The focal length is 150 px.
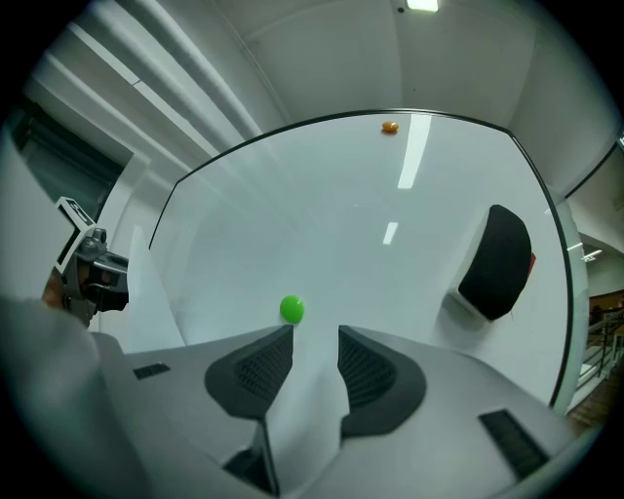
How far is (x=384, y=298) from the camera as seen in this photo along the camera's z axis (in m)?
0.13

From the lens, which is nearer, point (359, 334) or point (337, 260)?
point (359, 334)

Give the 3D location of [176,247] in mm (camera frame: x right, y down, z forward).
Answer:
(-371, -10, 314)

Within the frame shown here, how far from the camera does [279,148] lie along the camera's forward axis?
27.7cm

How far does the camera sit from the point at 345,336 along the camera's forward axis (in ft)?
0.30

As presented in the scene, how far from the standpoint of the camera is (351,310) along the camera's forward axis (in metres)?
0.14

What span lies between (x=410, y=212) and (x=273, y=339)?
7.17 inches

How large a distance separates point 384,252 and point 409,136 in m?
0.21

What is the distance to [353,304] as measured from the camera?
0.468 feet

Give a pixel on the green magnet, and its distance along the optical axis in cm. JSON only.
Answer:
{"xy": [291, 309], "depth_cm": 15.5}

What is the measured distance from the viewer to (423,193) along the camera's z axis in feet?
0.50

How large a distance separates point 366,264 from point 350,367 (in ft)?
0.32

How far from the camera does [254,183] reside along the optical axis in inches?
10.27

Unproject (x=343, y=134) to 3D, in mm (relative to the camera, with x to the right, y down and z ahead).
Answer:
(55, -217, 229)

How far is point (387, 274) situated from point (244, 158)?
405 mm

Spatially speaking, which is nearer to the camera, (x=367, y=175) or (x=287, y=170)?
(x=367, y=175)

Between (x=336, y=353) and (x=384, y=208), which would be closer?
(x=336, y=353)

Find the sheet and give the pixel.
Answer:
[147, 293]

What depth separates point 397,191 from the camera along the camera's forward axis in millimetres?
163
